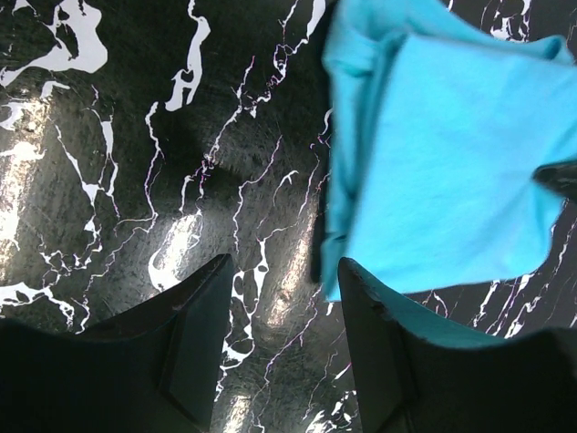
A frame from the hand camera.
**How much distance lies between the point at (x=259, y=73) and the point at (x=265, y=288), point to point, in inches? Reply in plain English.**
The direct distance between the point at (x=259, y=73) and the point at (x=265, y=288) works out to 5.6 in.

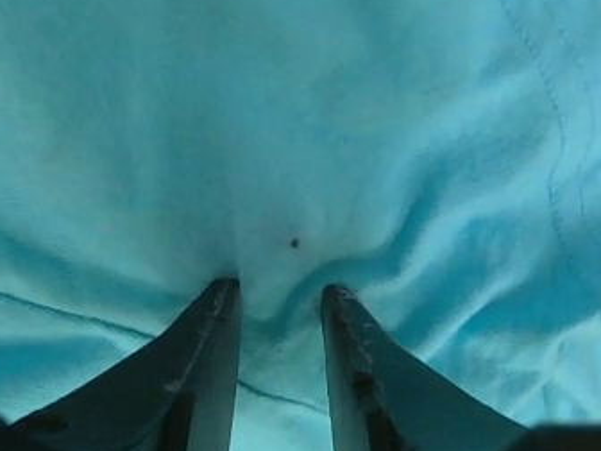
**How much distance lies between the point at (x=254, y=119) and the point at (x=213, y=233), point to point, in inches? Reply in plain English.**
The direct distance between the point at (x=254, y=119) and the point at (x=213, y=233) works out to 1.0 in.

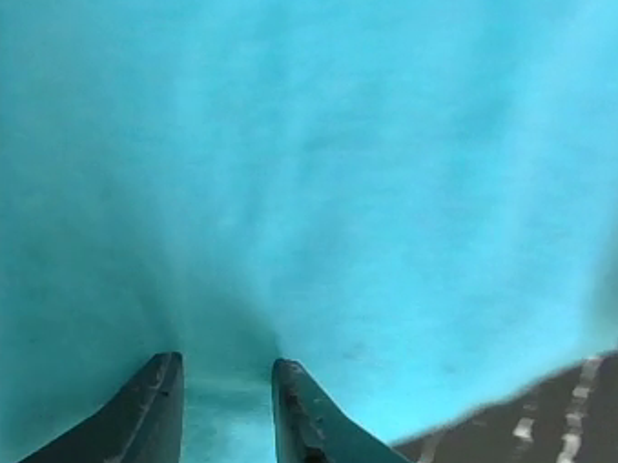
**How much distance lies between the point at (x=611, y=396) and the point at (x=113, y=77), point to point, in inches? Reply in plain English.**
The direct distance between the point at (x=611, y=396) and the point at (x=113, y=77) works out to 11.2 in.

